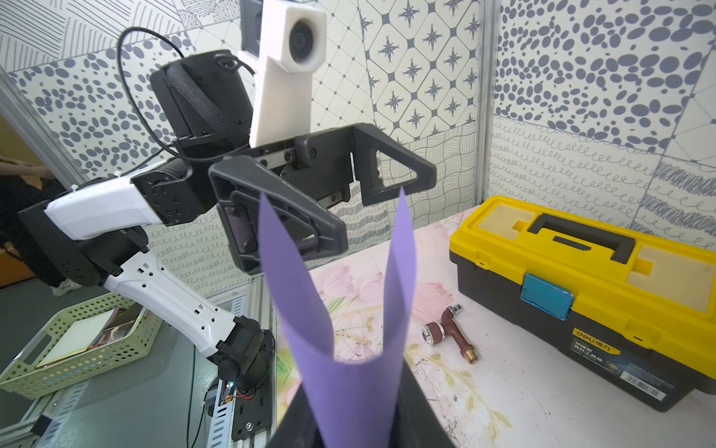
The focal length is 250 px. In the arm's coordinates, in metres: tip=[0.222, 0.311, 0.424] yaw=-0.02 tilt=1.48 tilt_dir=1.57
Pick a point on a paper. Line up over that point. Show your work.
Paper: at (348, 369)
Going straight down, the gripper lands: below the image
Error right in the image ≈ 0.007 m
Error up in the image ≈ -0.028 m (as if seen from straight overhead; perspective puts the point's pixel above the landing spot)
Image right, in the arm's axes = (cos(yaw), sin(yaw)) = (cos(-0.02), sin(-0.02)) = (1.000, -0.020)
Image up, in the arm's axes = (-sin(yaw), cos(yaw)) = (0.020, 1.000)
Move = error right × image right + error up × image up = 0.007 × (1.000, -0.020) + (-0.028) × (0.020, 1.000) = (0.006, -0.028) m
Goal = tip + move = (0.222, 0.311) + (0.006, -0.028) = (0.228, 0.283) m
Length of the move = √(0.006² + (-0.028)²) = 0.029 m
Lined up before the move (within 0.02 m)? 0.029 ≥ 0.02, so no
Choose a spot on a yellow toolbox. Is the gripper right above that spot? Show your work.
Yellow toolbox: at (581, 279)
Going straight down, the gripper lands: below the image
Error right in the image ≈ 0.294 m
Error up in the image ≈ 0.215 m
Image right, in the arm's axes = (cos(yaw), sin(yaw)) = (cos(-0.02), sin(-0.02)) = (1.000, -0.020)
Image up, in the arm's axes = (-sin(yaw), cos(yaw)) = (0.020, 1.000)
Move = error right × image right + error up × image up = 0.294 × (1.000, -0.020) + 0.215 × (0.020, 1.000) = (0.298, 0.209) m
Goal = tip + move = (0.222, 0.311) + (0.298, 0.209) = (0.520, 0.520) m
Length of the move = √(0.298² + 0.209²) = 0.364 m
Lined up (within 0.02 m)? 0.364 ≥ 0.02, so no
